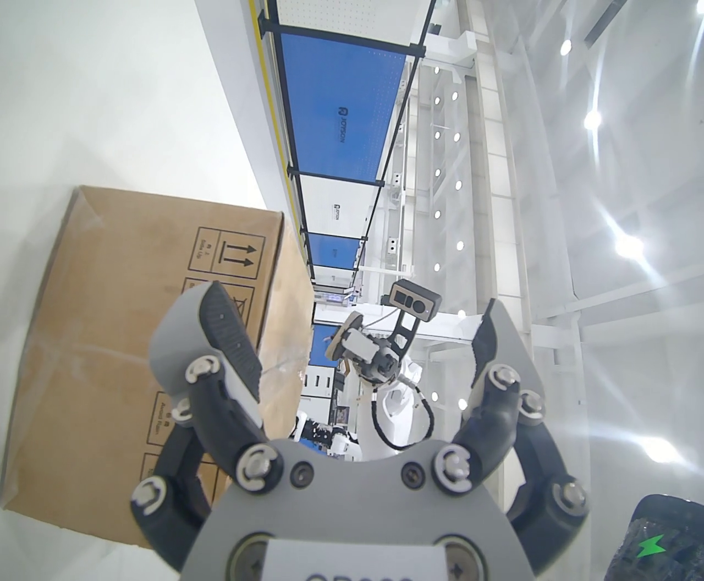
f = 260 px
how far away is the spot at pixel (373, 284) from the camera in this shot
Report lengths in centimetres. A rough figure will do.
~673 cm

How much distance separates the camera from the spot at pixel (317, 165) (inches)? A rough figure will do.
~115 in

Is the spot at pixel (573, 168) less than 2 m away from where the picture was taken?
no

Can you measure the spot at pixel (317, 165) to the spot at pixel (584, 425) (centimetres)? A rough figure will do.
~535 cm

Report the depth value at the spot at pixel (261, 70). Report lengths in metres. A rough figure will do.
~1.87 m

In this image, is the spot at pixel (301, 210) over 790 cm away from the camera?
no

